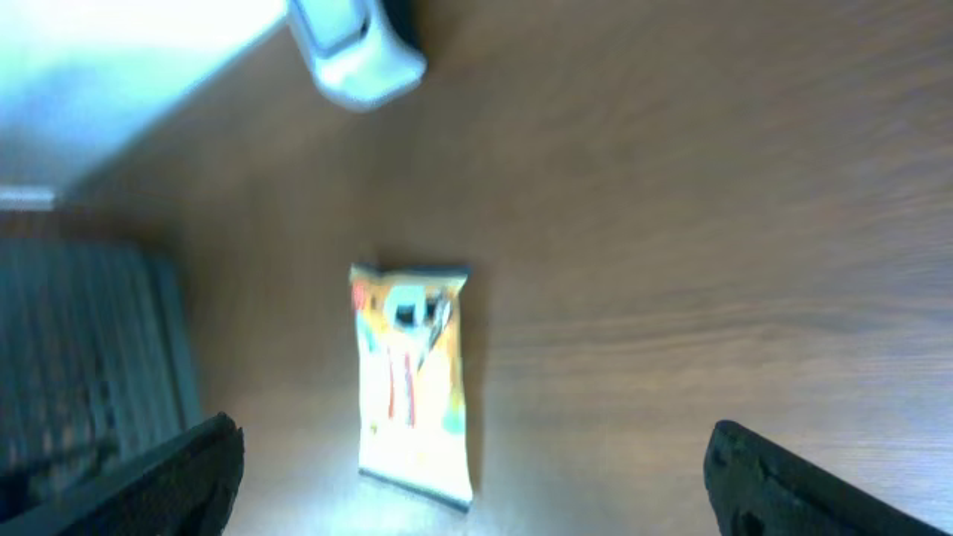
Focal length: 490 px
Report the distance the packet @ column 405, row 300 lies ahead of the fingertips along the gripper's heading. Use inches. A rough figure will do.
13
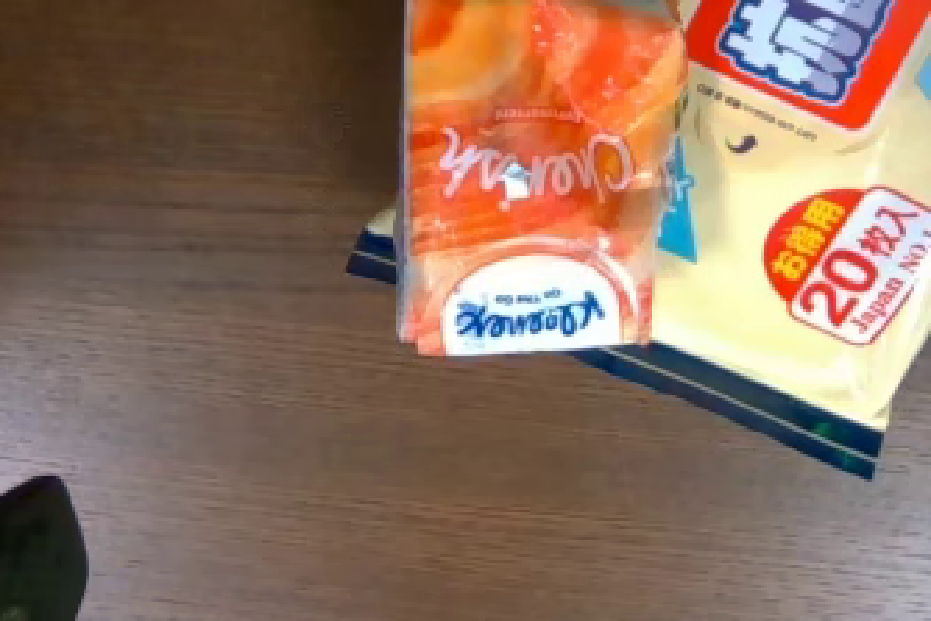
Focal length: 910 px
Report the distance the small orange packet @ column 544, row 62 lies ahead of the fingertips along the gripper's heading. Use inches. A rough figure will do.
4
